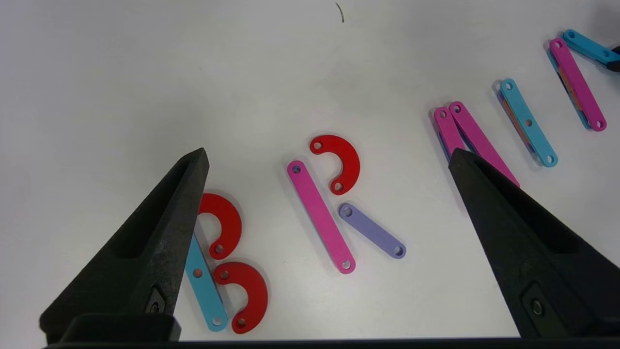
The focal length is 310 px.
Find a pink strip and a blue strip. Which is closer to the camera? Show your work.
Pink strip: at (304, 185), depth ≈ 33.2 cm
Blue strip: at (511, 92), depth ≈ 37.8 cm
Comparison: 33.2 < 37.8
Answer: pink strip
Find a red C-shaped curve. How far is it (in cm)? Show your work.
Position in the image: (216, 206)
Edges: (213, 194), (230, 253)
Apparent size = sqrt((230 - 213)^2 + (253 - 194)^2) = 61 px
Physical size ≈ 6.4 cm
Depth = focal length * physical size / apparent size = 310 * 6.4 / 61 = 32.5 cm
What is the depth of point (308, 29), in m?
0.369
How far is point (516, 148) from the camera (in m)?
0.381
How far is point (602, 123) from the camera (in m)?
0.391
